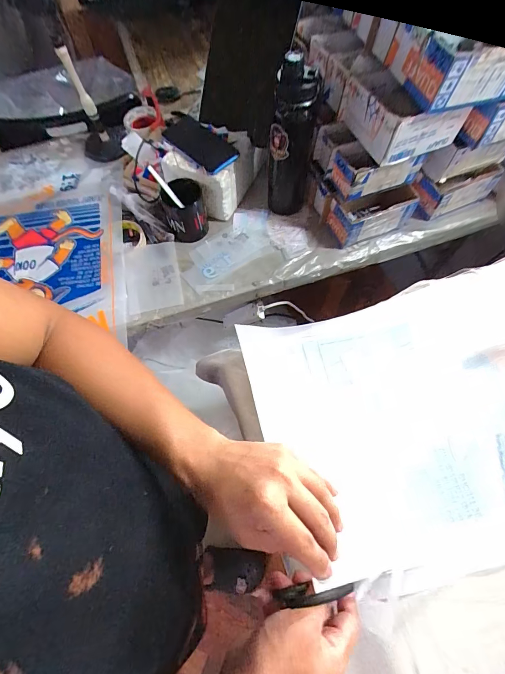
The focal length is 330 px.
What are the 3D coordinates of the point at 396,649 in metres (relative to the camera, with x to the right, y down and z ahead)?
(0.137, 0.297, 0.315)

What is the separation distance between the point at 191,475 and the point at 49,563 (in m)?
0.123

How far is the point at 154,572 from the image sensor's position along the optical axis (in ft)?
0.911

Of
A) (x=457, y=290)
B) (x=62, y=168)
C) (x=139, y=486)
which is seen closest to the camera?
(x=139, y=486)

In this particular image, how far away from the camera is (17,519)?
0.548 ft

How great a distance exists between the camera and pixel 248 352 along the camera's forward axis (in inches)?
17.22

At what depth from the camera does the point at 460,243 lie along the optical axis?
2.931 ft

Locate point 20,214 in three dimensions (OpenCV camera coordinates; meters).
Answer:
(-0.502, -0.265, 0.716)

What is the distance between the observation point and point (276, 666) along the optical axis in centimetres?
24.5

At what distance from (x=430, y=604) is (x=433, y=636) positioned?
0.026 metres

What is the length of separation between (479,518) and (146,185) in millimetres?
807

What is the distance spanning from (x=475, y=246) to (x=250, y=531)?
91.9 cm

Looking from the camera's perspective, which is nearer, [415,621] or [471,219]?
[415,621]

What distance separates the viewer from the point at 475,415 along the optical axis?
16.21 inches

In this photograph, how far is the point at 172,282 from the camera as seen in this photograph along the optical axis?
670 millimetres

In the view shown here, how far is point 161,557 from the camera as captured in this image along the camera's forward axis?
0.294 metres

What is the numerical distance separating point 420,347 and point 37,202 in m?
0.835

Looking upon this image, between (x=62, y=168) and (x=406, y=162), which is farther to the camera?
(x=62, y=168)

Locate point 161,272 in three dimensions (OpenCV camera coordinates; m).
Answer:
(-0.185, -0.132, 0.673)

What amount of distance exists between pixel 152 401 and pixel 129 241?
1.704 feet

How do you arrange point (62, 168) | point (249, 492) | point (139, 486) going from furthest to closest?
point (62, 168) → point (139, 486) → point (249, 492)

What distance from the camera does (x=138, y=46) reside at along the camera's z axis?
3.389 feet

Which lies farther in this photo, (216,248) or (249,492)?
(216,248)
